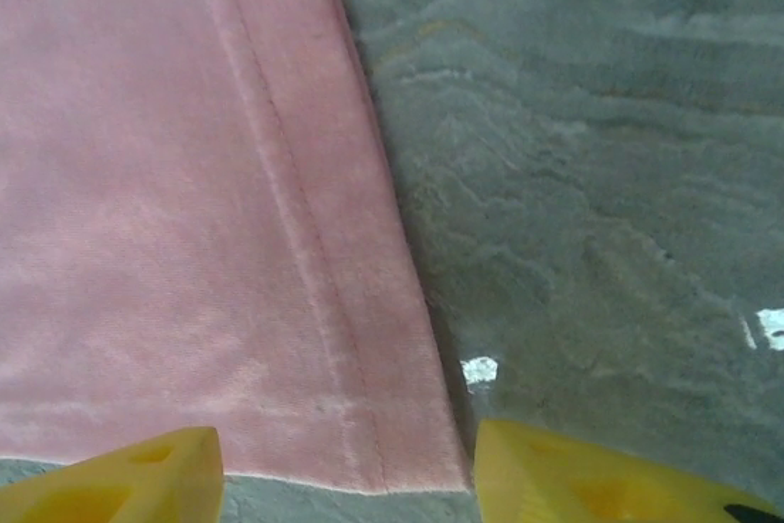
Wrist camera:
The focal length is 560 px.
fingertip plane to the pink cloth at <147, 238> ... 4.1 cm
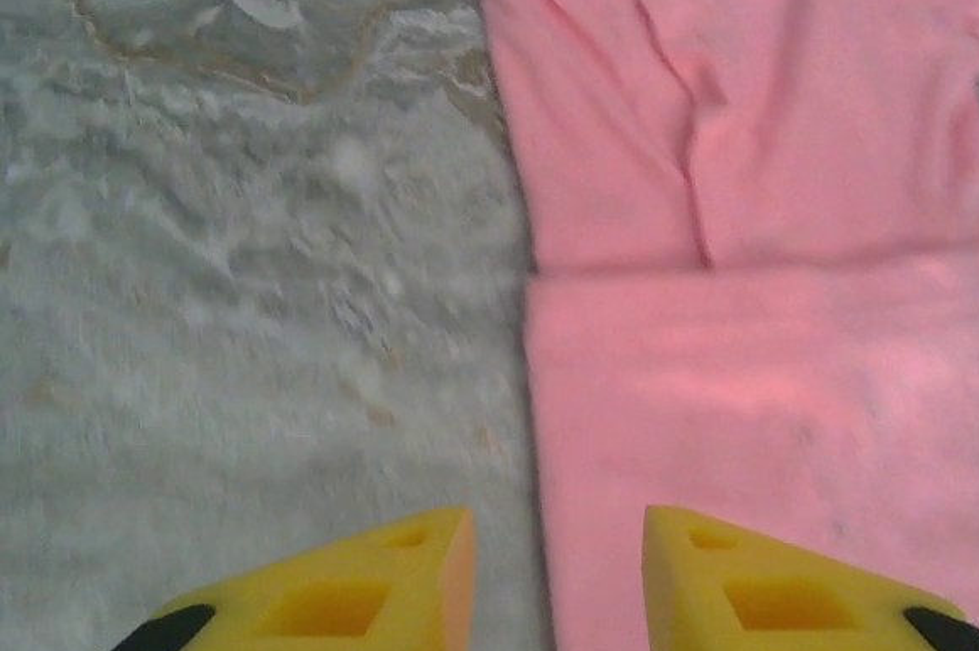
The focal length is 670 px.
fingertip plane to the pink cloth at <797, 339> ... 15.3 cm
